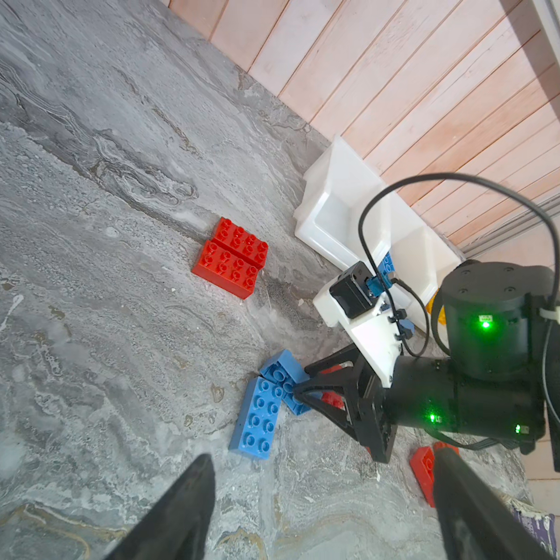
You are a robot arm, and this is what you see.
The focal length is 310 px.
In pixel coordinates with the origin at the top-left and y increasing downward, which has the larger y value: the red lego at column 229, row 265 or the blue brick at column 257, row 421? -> the blue brick
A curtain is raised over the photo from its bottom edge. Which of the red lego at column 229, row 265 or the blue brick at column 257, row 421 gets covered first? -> the blue brick
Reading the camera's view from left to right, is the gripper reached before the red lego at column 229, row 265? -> no
